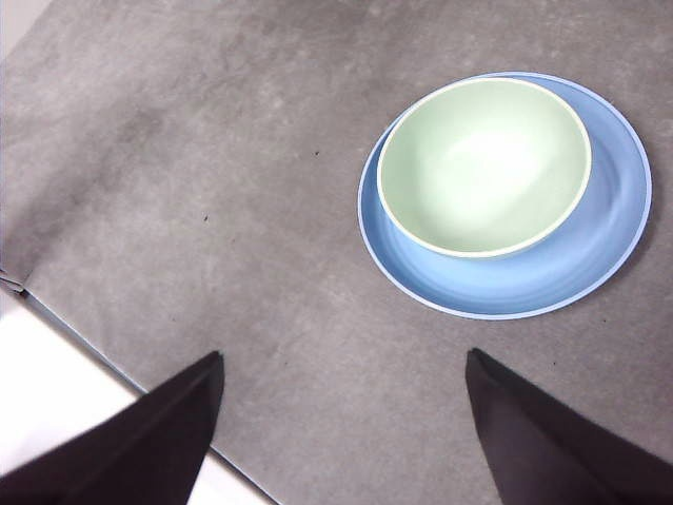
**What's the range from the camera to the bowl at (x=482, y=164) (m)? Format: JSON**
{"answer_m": 0.381}

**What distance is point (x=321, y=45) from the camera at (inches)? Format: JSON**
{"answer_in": 19.4}

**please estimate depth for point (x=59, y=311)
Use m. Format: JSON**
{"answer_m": 0.473}

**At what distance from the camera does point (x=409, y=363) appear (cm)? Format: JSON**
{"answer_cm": 34.1}

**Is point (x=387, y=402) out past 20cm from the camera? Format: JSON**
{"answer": true}

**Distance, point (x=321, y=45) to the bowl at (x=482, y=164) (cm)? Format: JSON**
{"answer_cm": 22.5}

